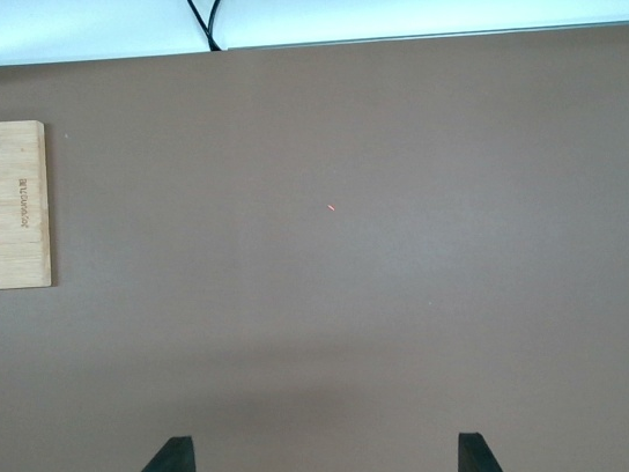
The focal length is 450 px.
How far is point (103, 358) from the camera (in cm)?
64.3
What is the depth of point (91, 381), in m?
0.642
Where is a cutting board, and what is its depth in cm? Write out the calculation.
Location: (15, 205)
Endpoints: (17, 122), (17, 287)
Size in pixels = 287 - 122 = 165 px
Physical size ≈ 23.8 cm
Distance from the camera = focal length · physical size / size in pixels = 450 · 23.8 / 165 = 64.9 cm
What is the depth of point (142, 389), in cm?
64.1
